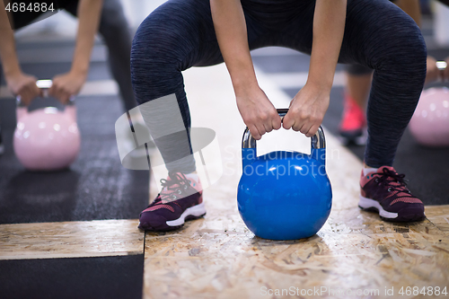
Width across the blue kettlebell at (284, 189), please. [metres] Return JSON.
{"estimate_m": 0.2}
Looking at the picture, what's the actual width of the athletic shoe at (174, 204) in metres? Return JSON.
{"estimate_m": 0.1}
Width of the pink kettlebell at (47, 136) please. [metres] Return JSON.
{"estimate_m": 0.2}
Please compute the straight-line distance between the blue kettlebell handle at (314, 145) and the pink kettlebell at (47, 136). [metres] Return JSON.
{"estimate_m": 0.9}
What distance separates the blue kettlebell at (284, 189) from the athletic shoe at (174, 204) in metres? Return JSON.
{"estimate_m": 0.3}
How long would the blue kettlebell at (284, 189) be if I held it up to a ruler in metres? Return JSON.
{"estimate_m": 0.3}
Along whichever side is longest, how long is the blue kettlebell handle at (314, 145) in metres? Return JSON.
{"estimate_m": 0.2}
